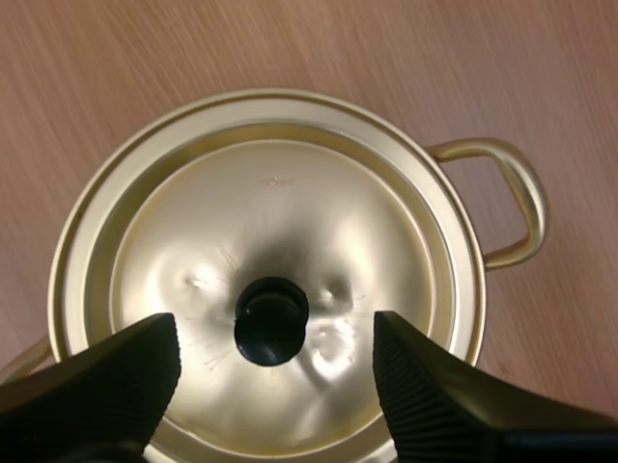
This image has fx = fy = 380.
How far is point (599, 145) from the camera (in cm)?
23.2
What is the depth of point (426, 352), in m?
0.09
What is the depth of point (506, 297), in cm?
23.5
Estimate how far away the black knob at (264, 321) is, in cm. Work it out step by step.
Actual span ≈ 2.4 cm
Opposite edges: (235, 321), (307, 321)
Span in pixels = 307 - 235 = 72 px
Depth = focal length × actual span / span in pixels = 380 × 2.4 / 72 = 12.7 cm
